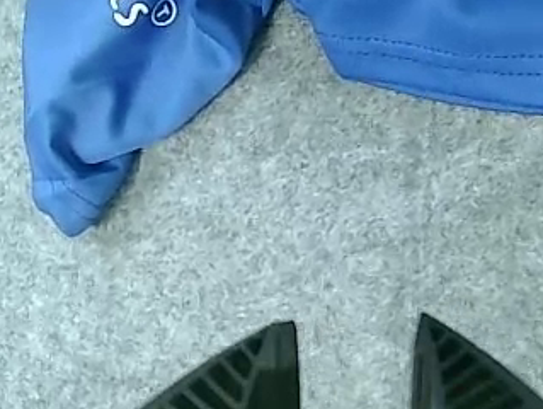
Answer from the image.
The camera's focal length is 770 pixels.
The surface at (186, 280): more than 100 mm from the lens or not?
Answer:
yes
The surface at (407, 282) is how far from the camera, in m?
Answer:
around 0.27 m
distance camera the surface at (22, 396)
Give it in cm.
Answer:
around 36 cm
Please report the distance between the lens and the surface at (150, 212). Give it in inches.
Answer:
around 13 in
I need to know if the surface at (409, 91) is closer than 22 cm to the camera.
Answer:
no
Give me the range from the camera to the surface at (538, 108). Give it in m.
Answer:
around 0.25 m
